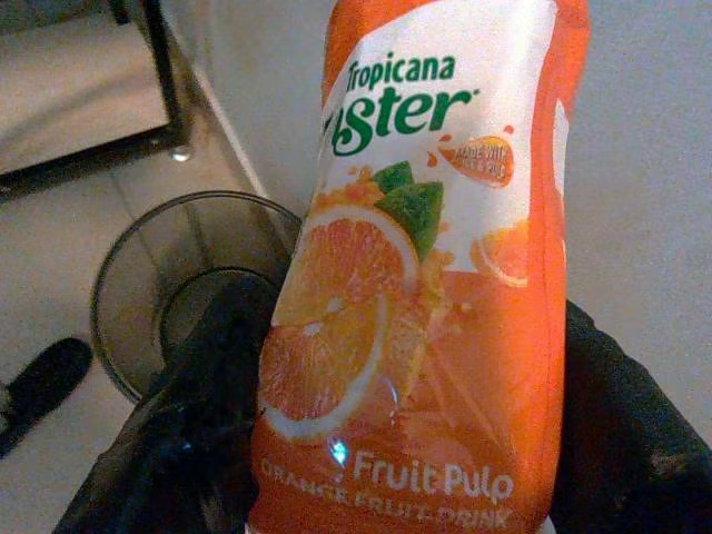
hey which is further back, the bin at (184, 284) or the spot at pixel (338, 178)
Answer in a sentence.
The bin at (184, 284) is deeper.
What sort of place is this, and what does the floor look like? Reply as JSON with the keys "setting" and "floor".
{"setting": "indoors, near a plain wall", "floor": "smooth and light-coloured"}
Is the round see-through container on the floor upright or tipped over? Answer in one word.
Upright
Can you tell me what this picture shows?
A bottle of Tropicana orange fruit drink is held between two black gripper fingers, with a round see-through bin on the floor behind it.
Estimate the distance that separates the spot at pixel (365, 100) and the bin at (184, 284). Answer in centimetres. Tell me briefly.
Best guess: 61.9 cm.
